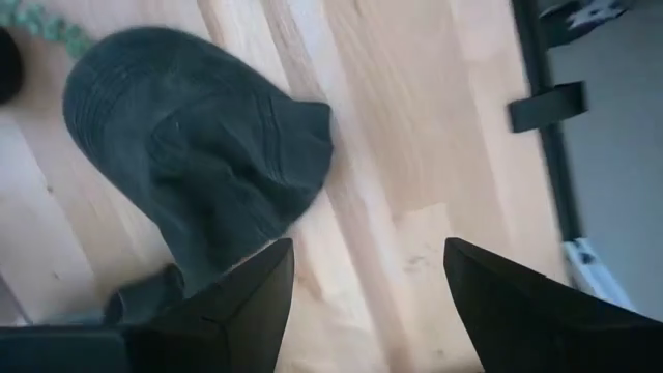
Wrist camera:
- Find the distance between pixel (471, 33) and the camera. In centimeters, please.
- 26.3 cm
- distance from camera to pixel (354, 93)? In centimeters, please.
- 27.6 cm
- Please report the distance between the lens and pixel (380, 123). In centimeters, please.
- 28.0 cm
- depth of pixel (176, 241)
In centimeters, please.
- 25.8 cm
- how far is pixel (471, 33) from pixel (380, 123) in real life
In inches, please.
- 3.9 in
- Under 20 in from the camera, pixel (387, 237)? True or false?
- True
